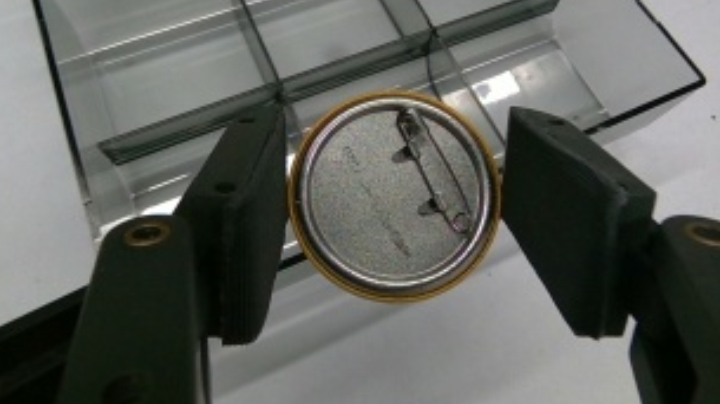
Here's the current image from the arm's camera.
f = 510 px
Prompt: Do you know how wide the round pin badge at 395,199 is in millimetres? Number only.
Response: 40

Prompt: distance camera the round pin badge at 395,199
Report lengths in millimetres. Number only.
Response: 98

